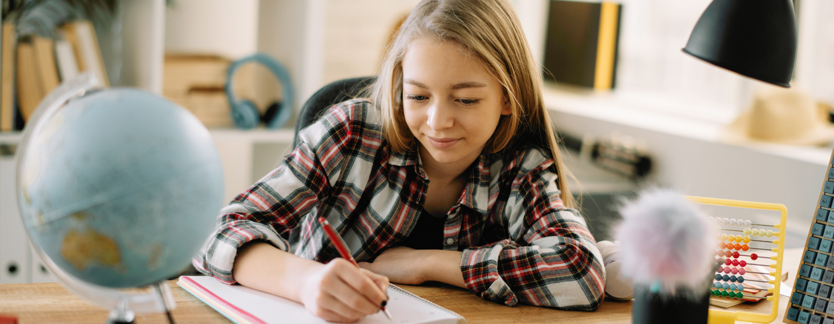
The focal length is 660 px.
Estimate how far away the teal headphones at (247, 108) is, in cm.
221.9
